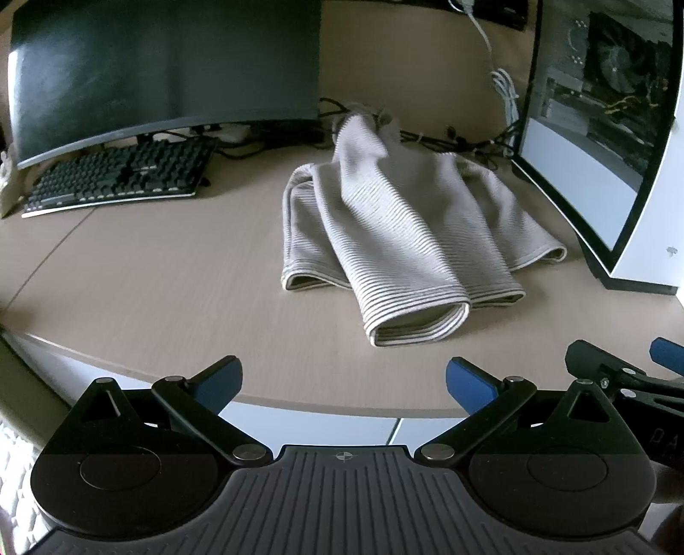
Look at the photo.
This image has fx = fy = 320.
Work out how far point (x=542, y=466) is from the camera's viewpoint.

5.0 cm

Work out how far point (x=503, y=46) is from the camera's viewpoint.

44.6 cm

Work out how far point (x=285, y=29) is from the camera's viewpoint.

32.8 cm

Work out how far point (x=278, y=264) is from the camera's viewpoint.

30.9 cm

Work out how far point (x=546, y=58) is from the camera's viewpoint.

37.1 cm

